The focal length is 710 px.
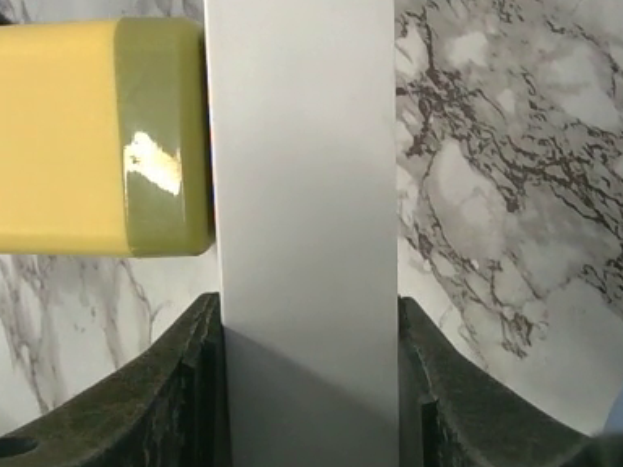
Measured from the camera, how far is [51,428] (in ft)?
0.27

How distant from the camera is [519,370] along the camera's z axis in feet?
0.66

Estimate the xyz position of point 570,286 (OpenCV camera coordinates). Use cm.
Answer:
(7.1, 1.4, 19.1)

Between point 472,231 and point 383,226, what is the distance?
10.3 cm

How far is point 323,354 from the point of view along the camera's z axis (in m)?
0.12

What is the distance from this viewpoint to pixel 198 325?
0.400 ft

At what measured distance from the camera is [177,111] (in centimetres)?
11.6

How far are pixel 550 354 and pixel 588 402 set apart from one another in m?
0.02

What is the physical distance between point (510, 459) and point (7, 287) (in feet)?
1.47

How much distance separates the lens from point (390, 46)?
11.2 centimetres

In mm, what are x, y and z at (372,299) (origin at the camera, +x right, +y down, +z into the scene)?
(10, 11, 120)

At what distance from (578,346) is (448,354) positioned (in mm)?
98

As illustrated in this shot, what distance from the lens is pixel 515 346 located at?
0.20 metres

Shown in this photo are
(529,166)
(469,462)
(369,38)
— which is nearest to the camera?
(469,462)

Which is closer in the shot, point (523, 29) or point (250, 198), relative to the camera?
point (250, 198)

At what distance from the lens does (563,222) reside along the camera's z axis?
0.635 feet

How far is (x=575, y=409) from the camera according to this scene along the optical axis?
0.19 metres

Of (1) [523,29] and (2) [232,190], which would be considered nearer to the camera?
(2) [232,190]

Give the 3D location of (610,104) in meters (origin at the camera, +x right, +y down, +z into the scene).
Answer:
(0.081, -0.035, 0.186)

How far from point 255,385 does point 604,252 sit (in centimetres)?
10.9

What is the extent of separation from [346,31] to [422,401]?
0.192 ft

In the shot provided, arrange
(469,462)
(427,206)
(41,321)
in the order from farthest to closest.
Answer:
(41,321) > (427,206) > (469,462)

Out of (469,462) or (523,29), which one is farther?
(523,29)
